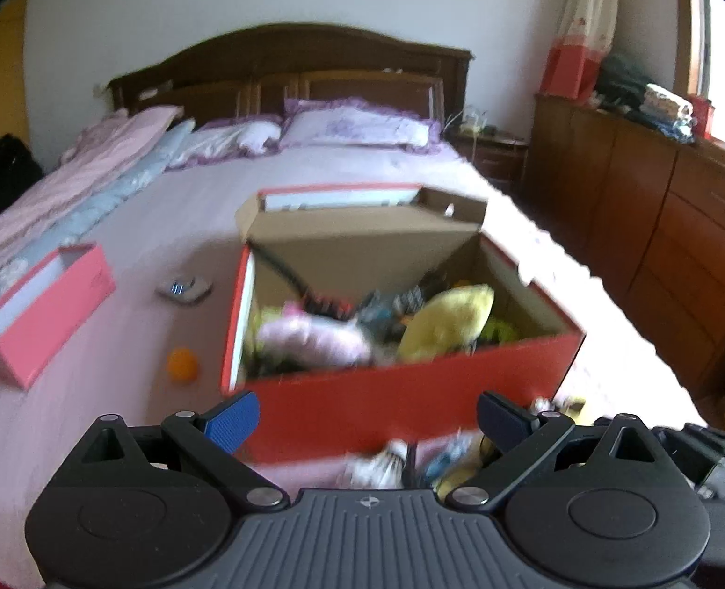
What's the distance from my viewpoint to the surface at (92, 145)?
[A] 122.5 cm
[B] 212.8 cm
[A] 122.5 cm
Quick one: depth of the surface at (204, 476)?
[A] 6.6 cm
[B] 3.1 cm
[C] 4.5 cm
[A] 6.6 cm
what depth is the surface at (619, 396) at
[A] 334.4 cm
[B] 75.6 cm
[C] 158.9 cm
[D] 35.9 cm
[D] 35.9 cm
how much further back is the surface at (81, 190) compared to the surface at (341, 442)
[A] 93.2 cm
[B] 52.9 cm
[B] 52.9 cm
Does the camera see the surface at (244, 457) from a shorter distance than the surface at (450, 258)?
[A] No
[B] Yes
[B] Yes
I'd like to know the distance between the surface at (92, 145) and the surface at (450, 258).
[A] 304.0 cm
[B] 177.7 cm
[B] 177.7 cm
